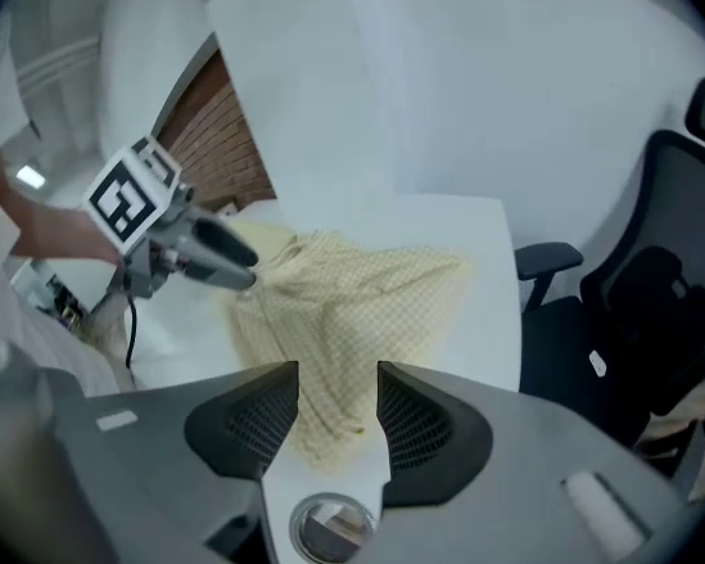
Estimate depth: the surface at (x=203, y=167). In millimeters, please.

959 millimeters

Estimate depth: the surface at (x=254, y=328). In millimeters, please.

223 millimeters

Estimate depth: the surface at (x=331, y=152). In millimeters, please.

420 millimeters

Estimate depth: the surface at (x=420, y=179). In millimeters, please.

542 millimeters

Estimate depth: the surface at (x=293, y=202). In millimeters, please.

550 millimeters

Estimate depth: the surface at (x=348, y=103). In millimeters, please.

316 millimeters

